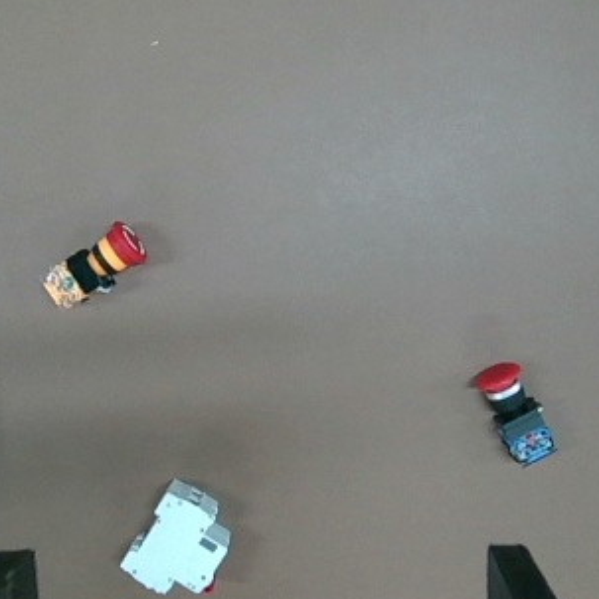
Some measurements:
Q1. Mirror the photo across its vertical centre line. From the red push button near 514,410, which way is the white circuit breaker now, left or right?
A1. right

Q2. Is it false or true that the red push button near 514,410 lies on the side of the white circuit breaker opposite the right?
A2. false

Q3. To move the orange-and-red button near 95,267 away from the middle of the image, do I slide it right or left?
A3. left

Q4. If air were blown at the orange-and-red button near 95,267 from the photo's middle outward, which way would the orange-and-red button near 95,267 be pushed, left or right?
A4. left

